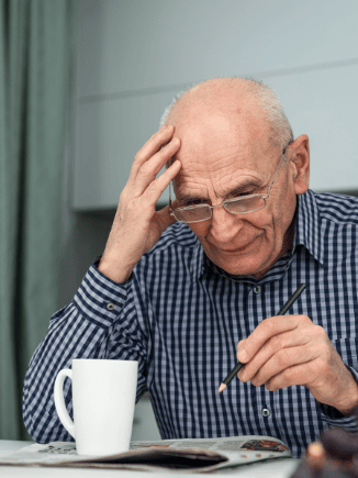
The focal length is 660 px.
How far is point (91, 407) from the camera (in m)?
0.810
